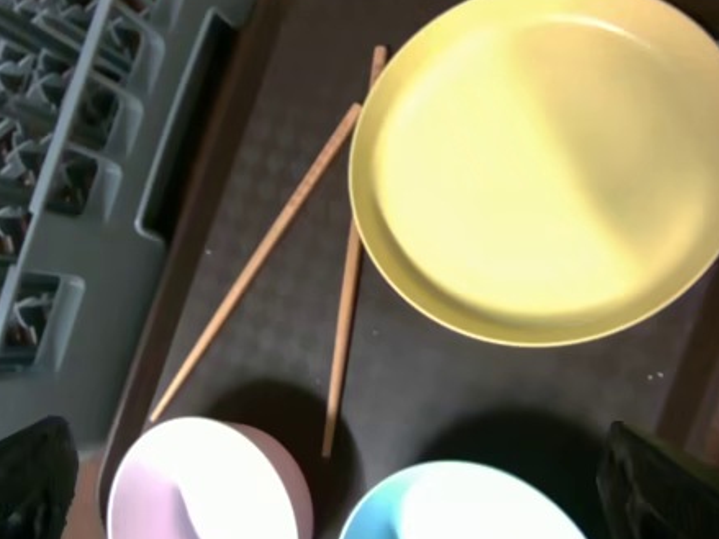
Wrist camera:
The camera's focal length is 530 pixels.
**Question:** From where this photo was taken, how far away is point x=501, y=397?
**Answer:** 27.5 cm.

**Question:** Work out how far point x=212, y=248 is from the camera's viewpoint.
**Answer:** 34.1 cm.

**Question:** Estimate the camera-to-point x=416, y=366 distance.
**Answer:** 29.0 cm.

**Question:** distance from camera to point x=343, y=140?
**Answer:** 31.8 cm.

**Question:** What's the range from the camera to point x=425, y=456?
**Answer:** 28.4 cm.

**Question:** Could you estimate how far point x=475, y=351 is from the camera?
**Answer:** 28.1 cm.

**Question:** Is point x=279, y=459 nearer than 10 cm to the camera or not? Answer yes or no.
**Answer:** No.

